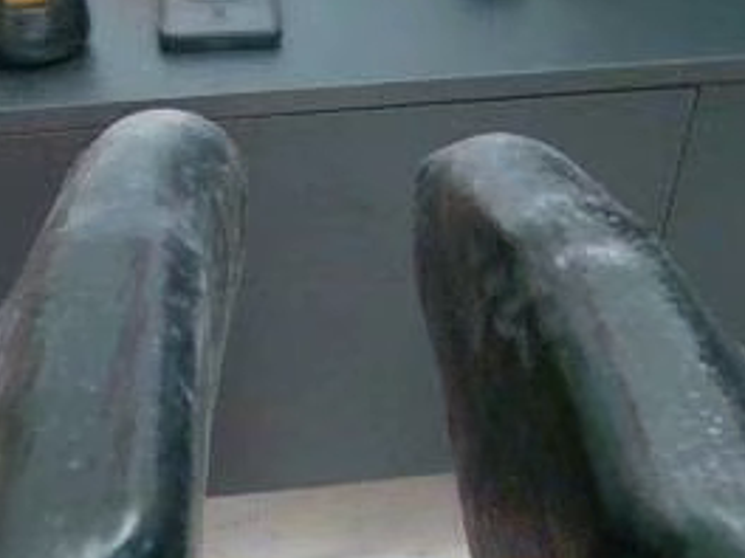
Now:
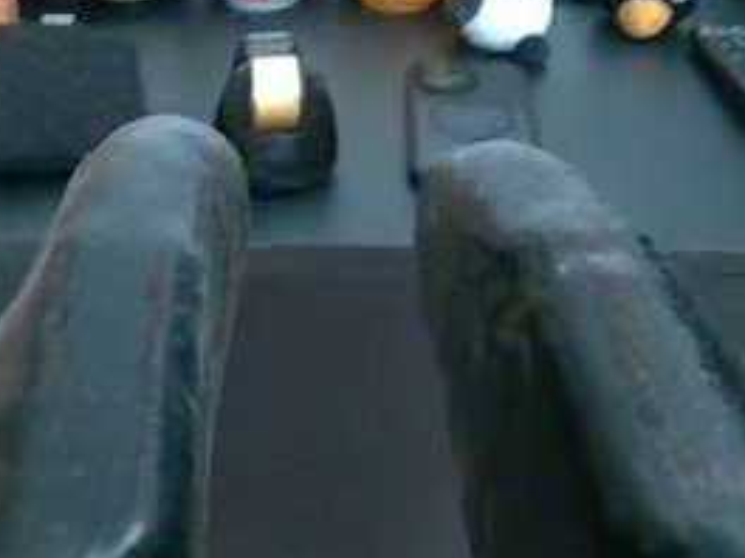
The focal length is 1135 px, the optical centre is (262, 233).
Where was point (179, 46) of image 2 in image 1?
out of view
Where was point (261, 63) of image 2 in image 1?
out of view
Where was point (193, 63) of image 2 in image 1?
out of view
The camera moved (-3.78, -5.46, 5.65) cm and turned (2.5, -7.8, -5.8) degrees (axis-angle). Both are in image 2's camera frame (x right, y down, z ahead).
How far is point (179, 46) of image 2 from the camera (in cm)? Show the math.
In image 1: out of view, so can't triangulate
Depth by eye ~ 77.0 cm
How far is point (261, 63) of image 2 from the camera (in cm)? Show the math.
In image 1: out of view, so can't triangulate
Depth by eye ~ 59.8 cm
